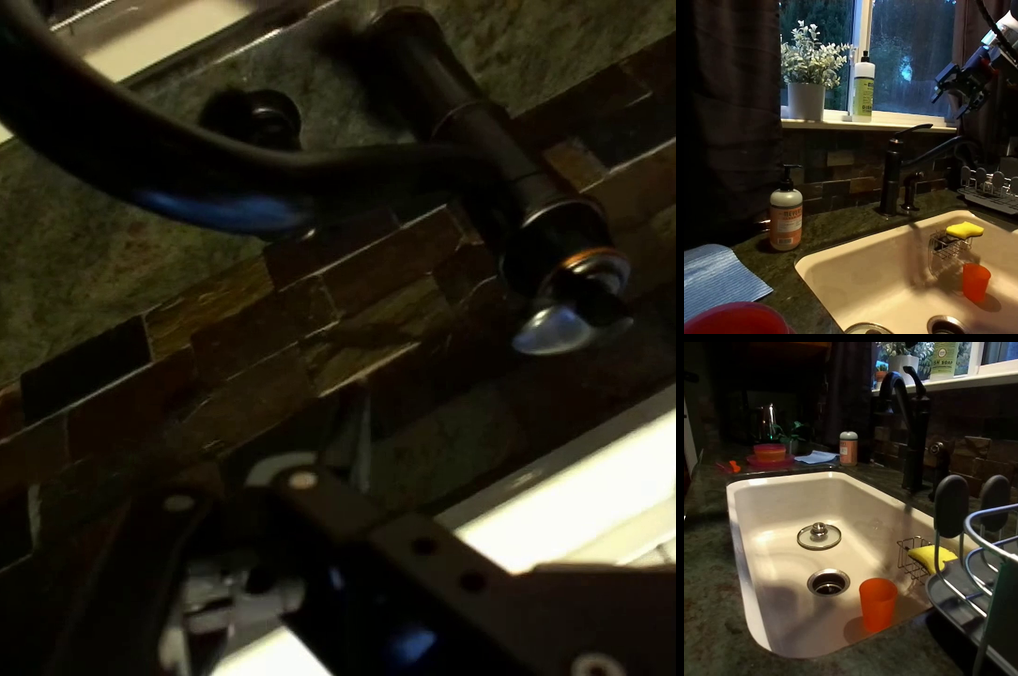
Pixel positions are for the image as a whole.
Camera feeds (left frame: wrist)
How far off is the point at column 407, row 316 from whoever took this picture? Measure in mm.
435 millimeters
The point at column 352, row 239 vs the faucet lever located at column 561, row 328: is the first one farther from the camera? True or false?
true
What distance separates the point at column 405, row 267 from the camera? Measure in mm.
458 millimeters
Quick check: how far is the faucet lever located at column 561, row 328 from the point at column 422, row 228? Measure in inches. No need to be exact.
8 inches
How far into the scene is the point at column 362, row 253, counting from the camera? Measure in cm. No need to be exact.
48 centimeters
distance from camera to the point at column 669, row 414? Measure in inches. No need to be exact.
13 inches
